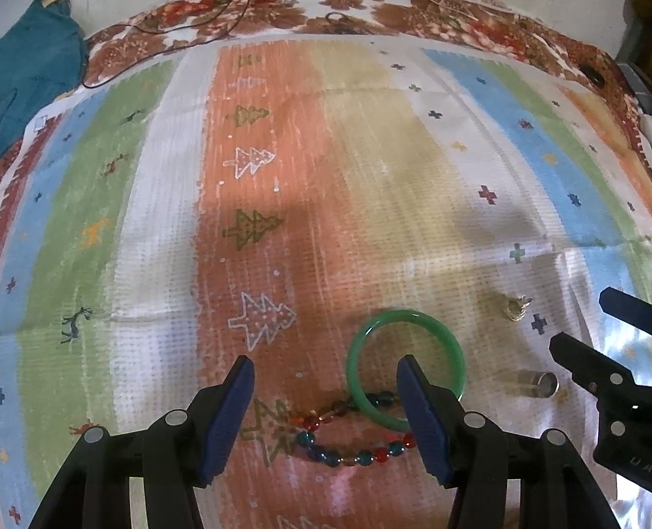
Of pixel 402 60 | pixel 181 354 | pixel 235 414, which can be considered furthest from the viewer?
pixel 402 60

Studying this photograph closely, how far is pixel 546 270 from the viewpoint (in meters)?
0.193

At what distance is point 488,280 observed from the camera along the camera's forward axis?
188 mm

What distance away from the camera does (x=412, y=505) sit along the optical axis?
125 mm

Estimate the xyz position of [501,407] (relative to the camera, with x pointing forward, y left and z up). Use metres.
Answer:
(0.150, -0.113, -0.088)

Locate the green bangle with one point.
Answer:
(353, 365)

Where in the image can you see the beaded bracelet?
(349, 434)

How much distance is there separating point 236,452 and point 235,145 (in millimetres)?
234

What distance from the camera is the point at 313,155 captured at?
236 mm

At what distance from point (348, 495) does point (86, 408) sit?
0.177 m

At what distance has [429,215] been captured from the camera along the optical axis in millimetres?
210

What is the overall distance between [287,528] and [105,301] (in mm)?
189

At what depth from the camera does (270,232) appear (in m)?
0.201

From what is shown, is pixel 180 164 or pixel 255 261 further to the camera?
pixel 180 164

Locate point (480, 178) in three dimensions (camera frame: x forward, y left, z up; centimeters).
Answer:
(23.2, -13.6, 7.8)

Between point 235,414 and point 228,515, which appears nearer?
point 235,414

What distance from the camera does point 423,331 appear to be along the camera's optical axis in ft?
0.573

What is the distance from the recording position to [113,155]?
0.238 metres

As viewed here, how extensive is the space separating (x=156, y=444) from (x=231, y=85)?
34.7 cm
